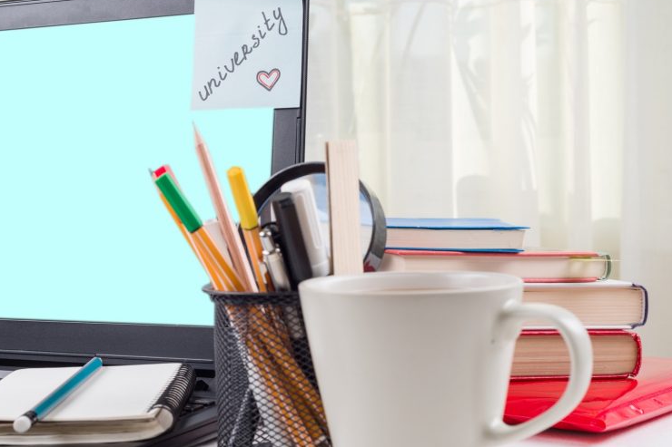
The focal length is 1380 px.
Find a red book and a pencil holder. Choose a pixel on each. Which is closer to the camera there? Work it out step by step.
Red book: at (505, 264), depth ≈ 78.8 cm
Pencil holder: at (267, 392), depth ≈ 66.5 cm
Comparison: 66.5 < 78.8
Answer: pencil holder
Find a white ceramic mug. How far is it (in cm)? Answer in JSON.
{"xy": [424, 382], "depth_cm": 59.1}
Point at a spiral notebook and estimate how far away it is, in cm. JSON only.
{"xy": [82, 409], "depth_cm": 68.3}
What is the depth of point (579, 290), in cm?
77.8
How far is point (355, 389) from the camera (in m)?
0.601
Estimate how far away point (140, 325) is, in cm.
84.7
